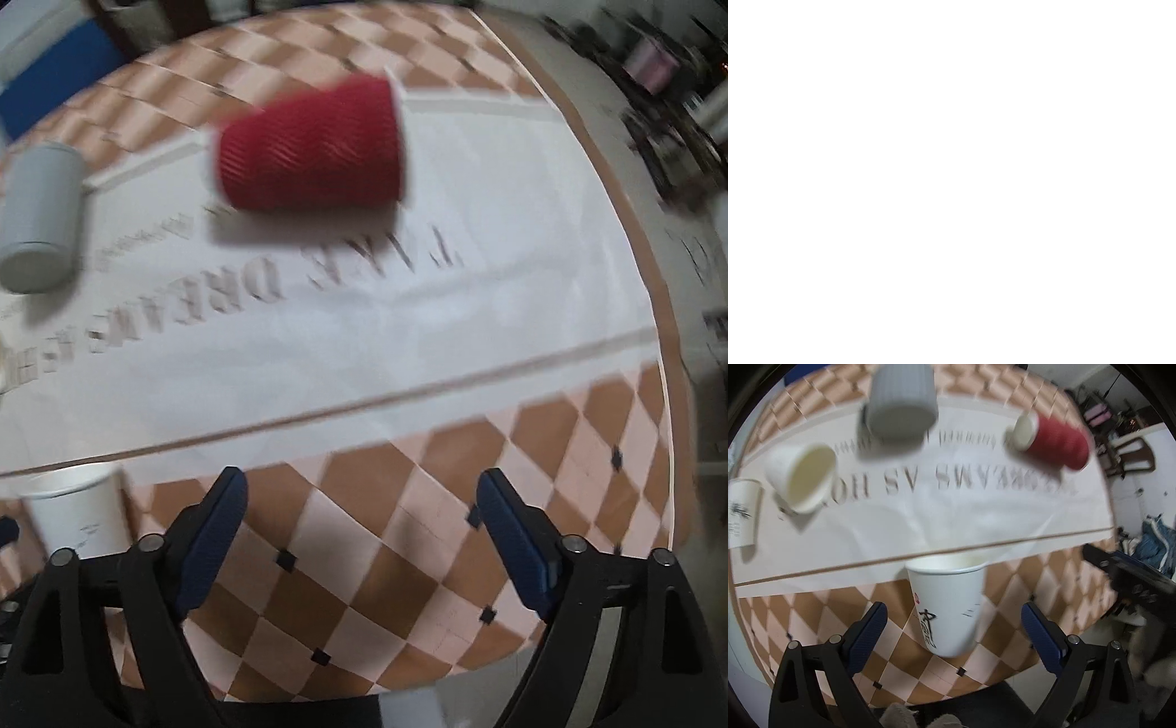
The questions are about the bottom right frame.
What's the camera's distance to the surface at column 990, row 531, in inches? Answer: 8 in
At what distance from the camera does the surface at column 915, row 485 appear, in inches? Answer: 7 in
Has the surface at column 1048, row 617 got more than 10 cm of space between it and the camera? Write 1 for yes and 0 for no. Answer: 1
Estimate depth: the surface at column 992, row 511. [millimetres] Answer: 208 mm
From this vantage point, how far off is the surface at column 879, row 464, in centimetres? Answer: 17 cm
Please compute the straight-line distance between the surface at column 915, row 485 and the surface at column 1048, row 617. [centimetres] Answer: 28 cm
